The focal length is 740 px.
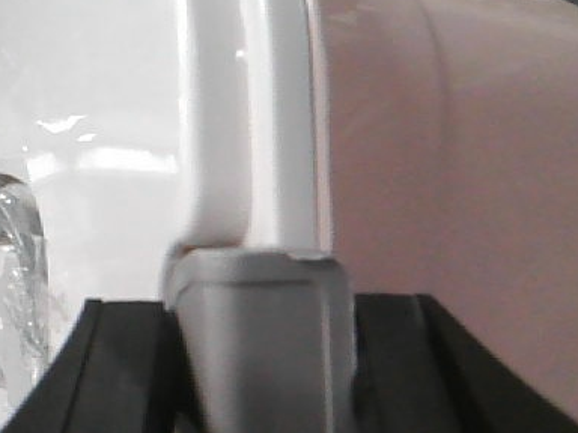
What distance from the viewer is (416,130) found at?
0.444 ft

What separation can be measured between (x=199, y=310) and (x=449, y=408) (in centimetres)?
3.2

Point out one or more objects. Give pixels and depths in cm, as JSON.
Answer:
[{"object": "bin", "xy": [474, 190], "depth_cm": 14.1}]

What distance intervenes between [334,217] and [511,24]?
8.9 cm

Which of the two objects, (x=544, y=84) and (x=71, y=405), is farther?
(x=544, y=84)

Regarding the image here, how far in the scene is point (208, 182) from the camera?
10.1cm

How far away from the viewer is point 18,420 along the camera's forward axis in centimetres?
8.2

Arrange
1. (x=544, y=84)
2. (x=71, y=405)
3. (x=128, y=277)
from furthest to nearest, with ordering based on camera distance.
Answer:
(x=544, y=84) > (x=128, y=277) > (x=71, y=405)

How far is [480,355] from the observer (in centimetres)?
9.6

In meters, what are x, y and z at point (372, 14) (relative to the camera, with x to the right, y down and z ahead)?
(0.016, -0.039, 0.143)

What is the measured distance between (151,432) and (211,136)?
0.129 ft

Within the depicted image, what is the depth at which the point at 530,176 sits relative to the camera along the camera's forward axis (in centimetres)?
15.8

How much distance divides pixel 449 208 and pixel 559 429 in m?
0.061

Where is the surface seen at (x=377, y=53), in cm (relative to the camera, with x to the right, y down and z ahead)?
(1.6, -3.0, 13.5)

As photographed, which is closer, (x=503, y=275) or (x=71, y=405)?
(x=71, y=405)

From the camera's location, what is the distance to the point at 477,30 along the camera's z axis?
16.7cm

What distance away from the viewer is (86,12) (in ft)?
0.451

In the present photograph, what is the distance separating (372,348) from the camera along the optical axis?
0.096m
